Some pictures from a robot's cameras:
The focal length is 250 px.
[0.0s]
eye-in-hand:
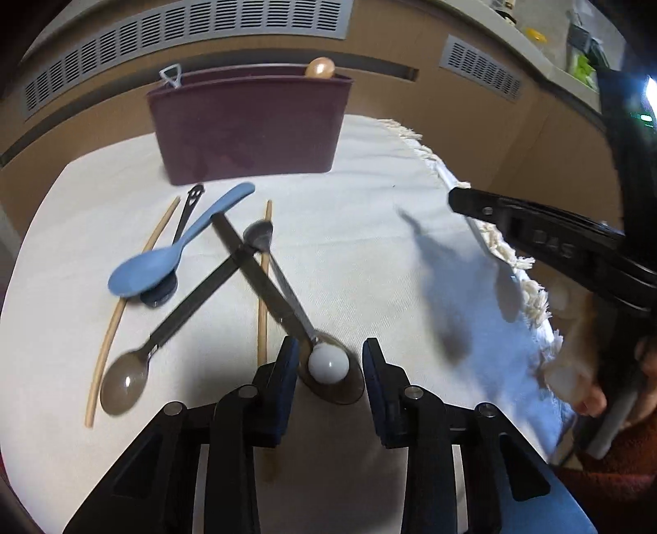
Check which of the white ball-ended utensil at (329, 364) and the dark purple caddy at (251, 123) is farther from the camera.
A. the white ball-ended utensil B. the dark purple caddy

B.

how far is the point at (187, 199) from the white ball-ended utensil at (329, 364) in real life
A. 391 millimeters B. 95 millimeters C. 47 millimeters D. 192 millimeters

D.

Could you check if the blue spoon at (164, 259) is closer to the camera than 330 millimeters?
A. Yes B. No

A.

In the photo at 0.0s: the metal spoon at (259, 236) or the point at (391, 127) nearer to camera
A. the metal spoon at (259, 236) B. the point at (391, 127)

A.

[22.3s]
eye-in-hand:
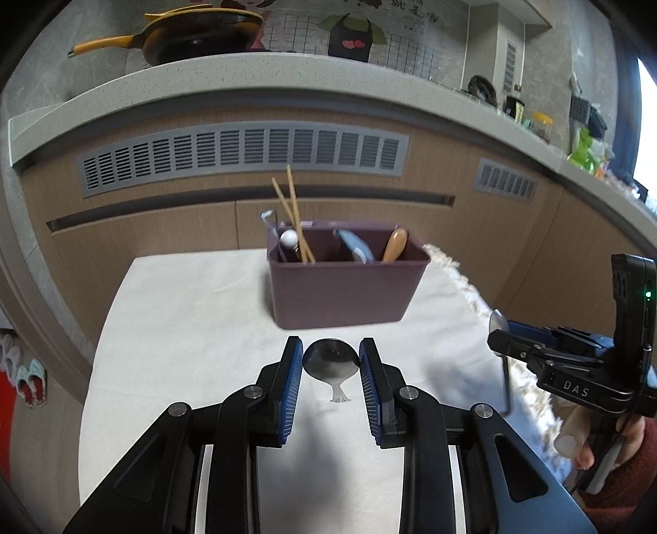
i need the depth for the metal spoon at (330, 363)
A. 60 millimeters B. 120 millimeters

B.

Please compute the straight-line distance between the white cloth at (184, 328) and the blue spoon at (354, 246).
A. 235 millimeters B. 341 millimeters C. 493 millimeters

A.

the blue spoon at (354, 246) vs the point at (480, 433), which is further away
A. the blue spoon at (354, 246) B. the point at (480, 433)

A.

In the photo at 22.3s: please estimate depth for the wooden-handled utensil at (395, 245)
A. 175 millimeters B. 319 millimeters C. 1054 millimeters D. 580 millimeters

B.

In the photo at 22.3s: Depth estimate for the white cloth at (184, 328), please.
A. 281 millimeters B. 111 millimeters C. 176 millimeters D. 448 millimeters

A.

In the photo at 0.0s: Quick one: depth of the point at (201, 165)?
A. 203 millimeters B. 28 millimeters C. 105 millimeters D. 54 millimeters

A.

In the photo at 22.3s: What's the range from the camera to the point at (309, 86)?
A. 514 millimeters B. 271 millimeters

B.

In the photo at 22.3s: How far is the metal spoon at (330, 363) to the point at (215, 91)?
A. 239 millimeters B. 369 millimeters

B.

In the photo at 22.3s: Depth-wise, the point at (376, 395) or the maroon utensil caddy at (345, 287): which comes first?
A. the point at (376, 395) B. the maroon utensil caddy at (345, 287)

A.

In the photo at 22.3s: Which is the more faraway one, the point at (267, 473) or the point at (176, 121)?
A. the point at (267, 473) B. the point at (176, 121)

B.

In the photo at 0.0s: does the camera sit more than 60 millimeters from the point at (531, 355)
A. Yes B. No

A.

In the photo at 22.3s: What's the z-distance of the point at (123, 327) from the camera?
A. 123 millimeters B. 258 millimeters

B.

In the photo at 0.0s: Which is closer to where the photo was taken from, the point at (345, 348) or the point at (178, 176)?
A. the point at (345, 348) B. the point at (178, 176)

A.

